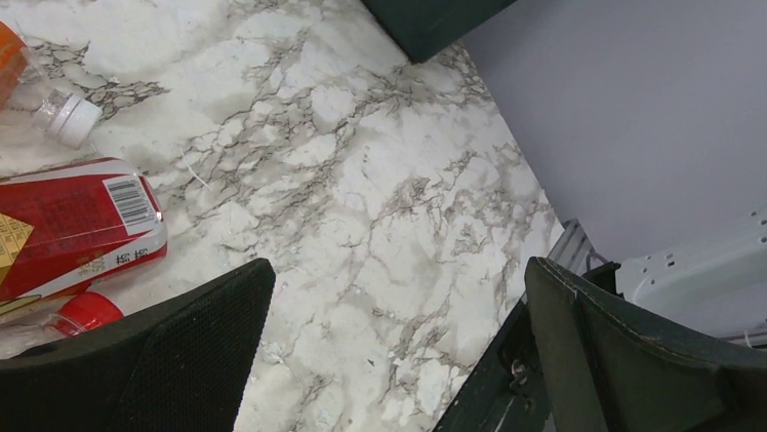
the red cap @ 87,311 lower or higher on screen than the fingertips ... lower
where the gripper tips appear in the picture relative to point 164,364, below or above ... above
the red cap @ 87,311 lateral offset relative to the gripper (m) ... 0.164 to the left
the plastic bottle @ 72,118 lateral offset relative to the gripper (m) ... 0.192 to the left
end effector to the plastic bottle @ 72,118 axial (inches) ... 4.9
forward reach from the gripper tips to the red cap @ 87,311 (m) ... 0.026
